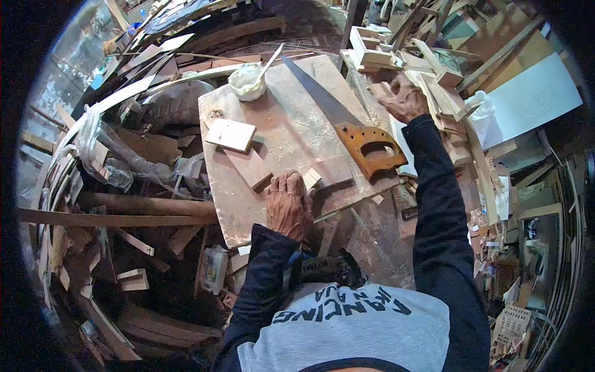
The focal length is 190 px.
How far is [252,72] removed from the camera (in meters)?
0.40

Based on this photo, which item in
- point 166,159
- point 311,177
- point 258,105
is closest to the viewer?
point 311,177

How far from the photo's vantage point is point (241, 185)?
38.2 centimetres

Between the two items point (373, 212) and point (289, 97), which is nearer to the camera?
point (289, 97)

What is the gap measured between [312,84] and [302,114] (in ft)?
0.33

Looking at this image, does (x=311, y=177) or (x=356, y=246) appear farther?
(x=356, y=246)

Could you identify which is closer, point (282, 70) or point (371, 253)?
point (282, 70)

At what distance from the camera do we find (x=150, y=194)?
807 mm

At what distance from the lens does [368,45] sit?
1.447ft

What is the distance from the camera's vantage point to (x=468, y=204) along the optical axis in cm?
50.3

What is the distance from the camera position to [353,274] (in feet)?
1.44

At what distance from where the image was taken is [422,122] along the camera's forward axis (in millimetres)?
266

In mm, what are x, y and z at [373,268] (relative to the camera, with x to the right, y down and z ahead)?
(495, 575, 1293)

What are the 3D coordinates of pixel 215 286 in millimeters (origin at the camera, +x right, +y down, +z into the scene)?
(-689, 704, 1173)

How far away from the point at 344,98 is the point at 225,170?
329 mm

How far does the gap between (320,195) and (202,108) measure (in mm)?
391

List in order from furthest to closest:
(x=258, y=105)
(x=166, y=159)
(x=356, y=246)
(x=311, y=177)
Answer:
1. (x=356, y=246)
2. (x=166, y=159)
3. (x=258, y=105)
4. (x=311, y=177)

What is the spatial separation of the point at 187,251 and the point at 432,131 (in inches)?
55.04

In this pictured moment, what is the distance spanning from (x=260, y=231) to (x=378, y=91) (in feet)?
1.22

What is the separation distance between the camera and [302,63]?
0.45 metres

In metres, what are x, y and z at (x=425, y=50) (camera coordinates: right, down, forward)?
(0.436, -0.528, 0.453)

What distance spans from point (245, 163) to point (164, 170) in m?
0.83

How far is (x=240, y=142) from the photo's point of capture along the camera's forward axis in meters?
0.37
